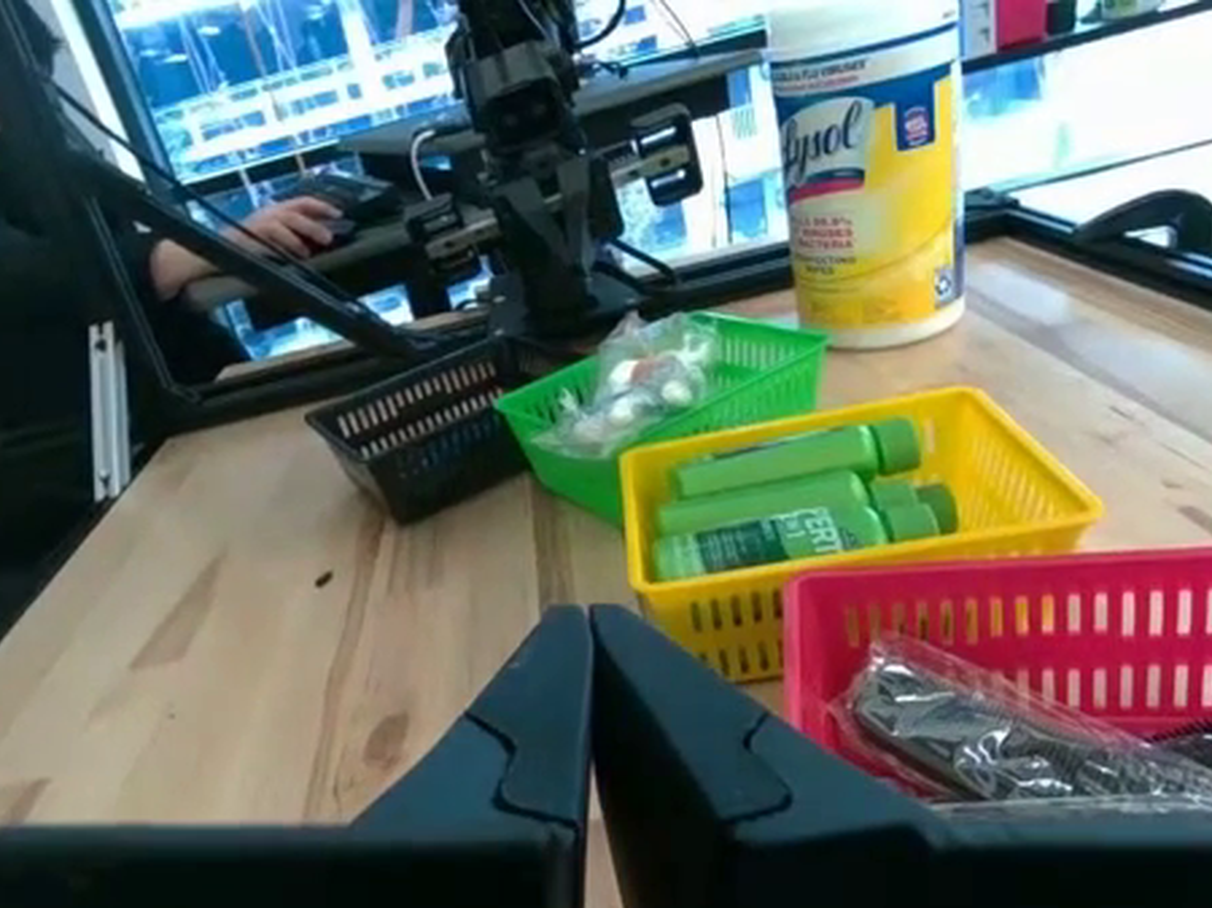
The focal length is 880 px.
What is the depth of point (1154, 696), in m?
0.263
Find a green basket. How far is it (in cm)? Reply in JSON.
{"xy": [763, 381], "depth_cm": 44.2}
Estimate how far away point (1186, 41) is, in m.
3.132
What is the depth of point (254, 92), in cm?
317.2
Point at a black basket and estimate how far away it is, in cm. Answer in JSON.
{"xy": [434, 435], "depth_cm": 50.4}
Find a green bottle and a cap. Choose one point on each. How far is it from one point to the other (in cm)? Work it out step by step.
Green bottle: pixel (806, 534), depth ~ 31.3 cm
Cap: pixel (895, 432), depth ~ 35.4 cm
Gap in the image plane ~ 6.3 cm
Depth gap = 35.4 - 31.3 = 4.1 cm
Total distance = sqrt(gap in the image plane**2 + depth gap**2) = sqrt(6.3**2 + 4.1**2) = 7.5 cm
